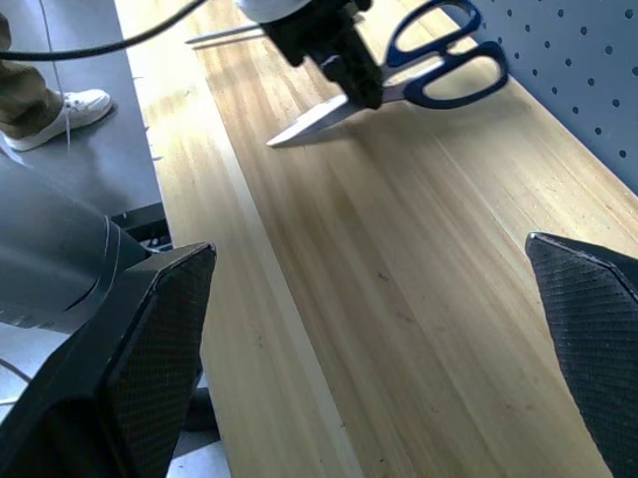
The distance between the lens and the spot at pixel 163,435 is 0.075 m.
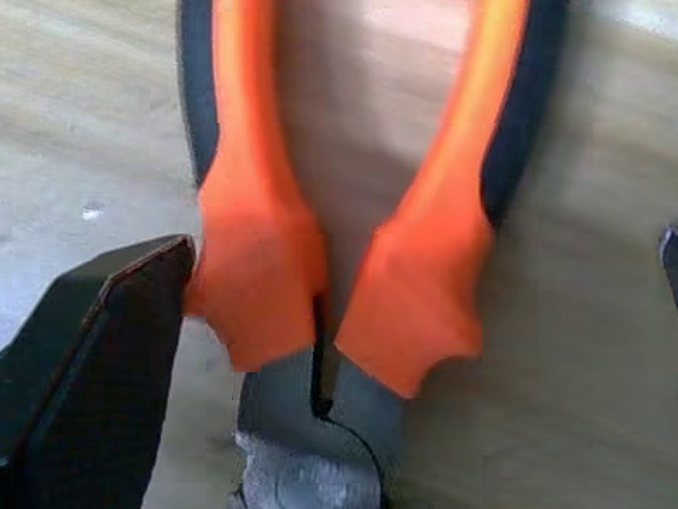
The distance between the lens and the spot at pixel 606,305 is 0.102 m.
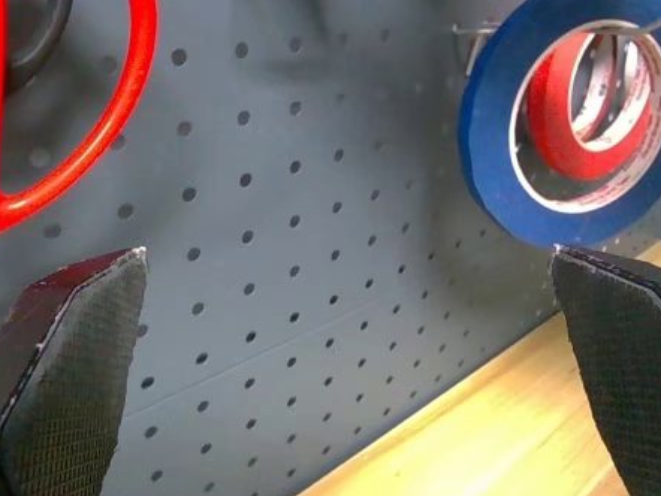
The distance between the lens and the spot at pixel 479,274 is 0.361 m.
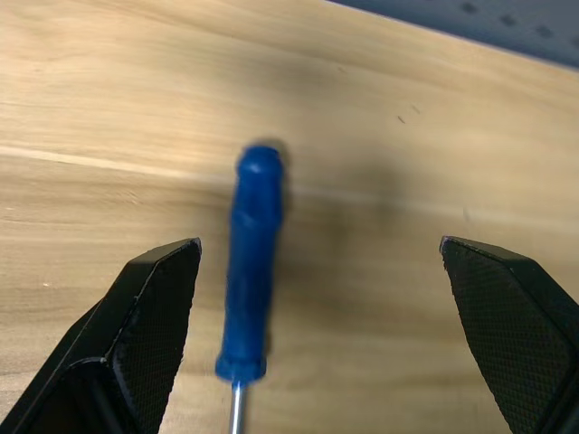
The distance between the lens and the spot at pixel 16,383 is 0.123 m.
